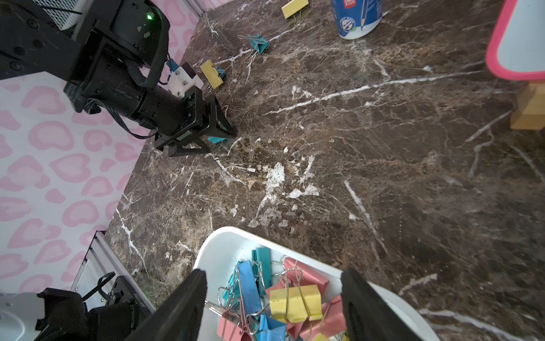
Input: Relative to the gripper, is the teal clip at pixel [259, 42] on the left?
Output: Yes
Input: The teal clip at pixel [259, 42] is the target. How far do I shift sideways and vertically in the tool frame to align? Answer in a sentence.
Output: To center the teal clip at pixel [259, 42] on the tool axis, the gripper moves 2.7 centimetres to the left and 13.5 centimetres up.
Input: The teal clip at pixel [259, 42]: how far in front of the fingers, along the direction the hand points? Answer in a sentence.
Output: The axial distance from the jaws to the teal clip at pixel [259, 42] is 40.5 centimetres.
